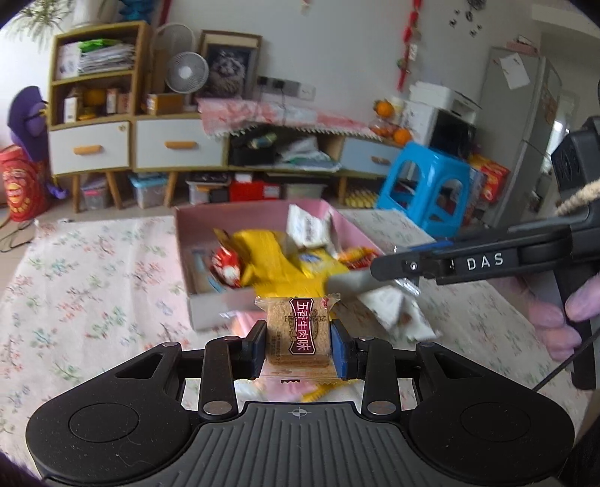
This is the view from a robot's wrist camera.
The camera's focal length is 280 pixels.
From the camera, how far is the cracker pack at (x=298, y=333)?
Maybe 5.6 inches.

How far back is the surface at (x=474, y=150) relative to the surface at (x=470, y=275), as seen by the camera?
My estimate is 56.0 inches.

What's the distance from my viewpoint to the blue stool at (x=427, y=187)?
Maybe 42.4 inches.

